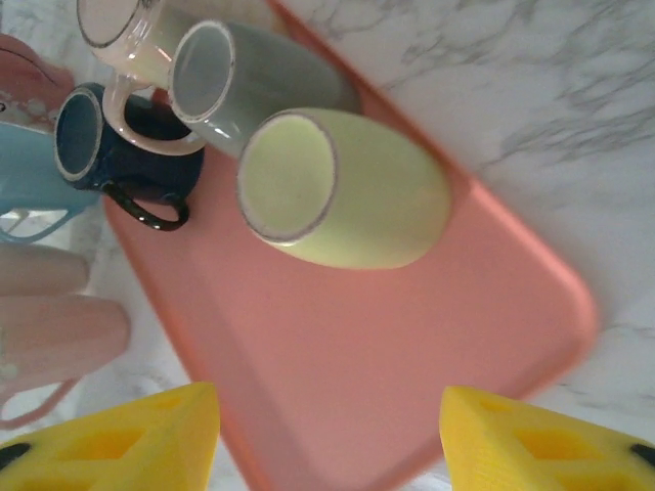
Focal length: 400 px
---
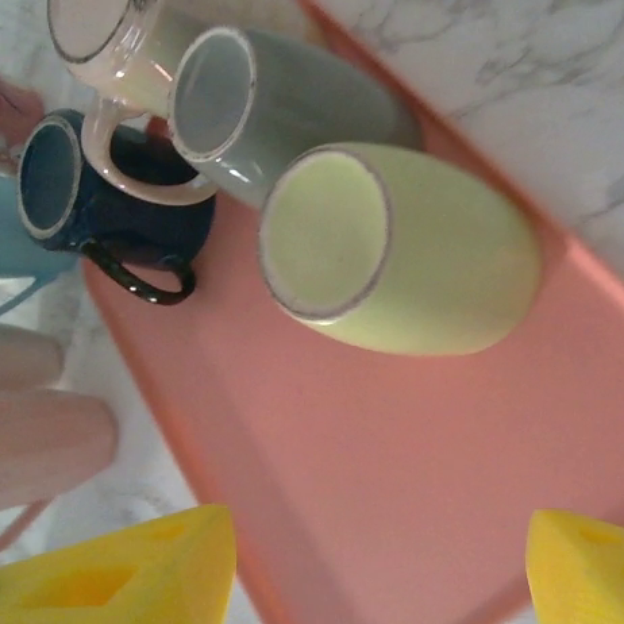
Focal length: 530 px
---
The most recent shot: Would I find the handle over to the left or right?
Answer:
left
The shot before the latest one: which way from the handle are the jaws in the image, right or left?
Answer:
right
